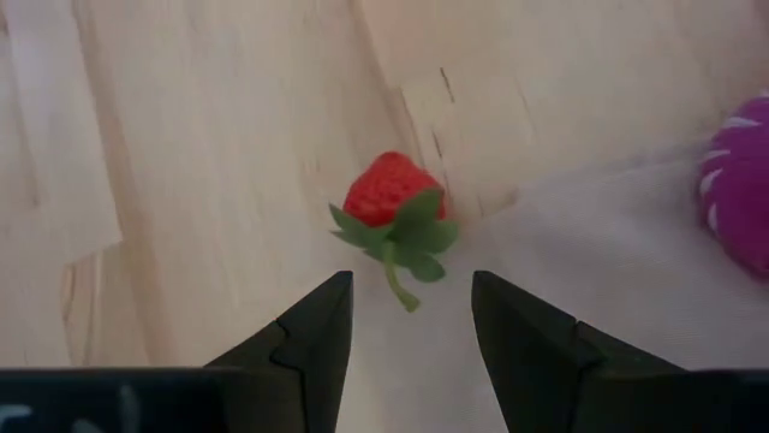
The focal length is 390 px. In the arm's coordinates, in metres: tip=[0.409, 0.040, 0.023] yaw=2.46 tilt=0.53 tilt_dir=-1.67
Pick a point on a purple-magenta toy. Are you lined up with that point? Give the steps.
Purple-magenta toy: pixel (739, 181)
Going straight down, the gripper lands at: (435, 279)
Error right in the picture ≈ 0.076 m
Error up in the picture ≈ 0.027 m
Picture right, in the arm's axes = (cos(yaw), sin(yaw)) = (cos(2.46), sin(2.46)) = (-0.777, 0.630)
Picture up, in the arm's axes = (-sin(yaw), cos(yaw)) = (-0.630, -0.777)
Move = error right * picture right + error up * picture up = 0.076 * (-0.777, 0.630) + 0.027 * (-0.630, -0.777) = (-0.076, 0.027) m
Goal = tip + move = (0.409, 0.040) + (-0.076, 0.027) = (0.333, 0.067) m
Length of the move = sqrt((-0.076)^2 + 0.027^2) = 0.081 m
Lined up (within 0.02 m)? 0.081 >= 0.02, so no
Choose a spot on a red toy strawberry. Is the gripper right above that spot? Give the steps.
Red toy strawberry: pixel (387, 193)
Going straight down, the gripper lands at: (435, 279)
Error right in the picture ≈ -0.010 m
Error up in the picture ≈ 0.027 m
Picture right, in the arm's axes = (cos(yaw), sin(yaw)) = (cos(2.46), sin(2.46)) = (-0.777, 0.630)
Picture up, in the arm's axes = (-sin(yaw), cos(yaw)) = (-0.630, -0.777)
Move = error right * picture right + error up * picture up = -0.010 * (-0.777, 0.630) + 0.027 * (-0.630, -0.777) = (-0.009, -0.027) m
Goal = tip + move = (0.409, 0.040) + (-0.009, -0.027) = (0.400, 0.013) m
Length of the move = sqrt((-0.009)^2 + (-0.027)^2) = 0.028 m
Lined up (within 0.02 m)? 0.028 >= 0.02, so no
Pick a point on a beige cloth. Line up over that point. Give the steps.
Beige cloth: pixel (625, 277)
Going straight down, the gripper lands at: (435, 279)
Error right in the picture ≈ 0.056 m
Error up in the picture ≈ 0.003 m
Picture right, in the arm's axes = (cos(yaw), sin(yaw)) = (cos(2.46), sin(2.46)) = (-0.777, 0.630)
Picture up, in the arm's axes = (-sin(yaw), cos(yaw)) = (-0.630, -0.777)
Move = error right * picture right + error up * picture up = 0.056 * (-0.777, 0.630) + 0.003 * (-0.630, -0.777) = (-0.045, 0.033) m
Goal = tip + move = (0.409, 0.040) + (-0.045, 0.033) = (0.364, 0.073) m
Length of the move = sqrt((-0.045)^2 + 0.033^2) = 0.056 m
Lined up before moving (within 0.02 m)? 0.056 >= 0.02, so no
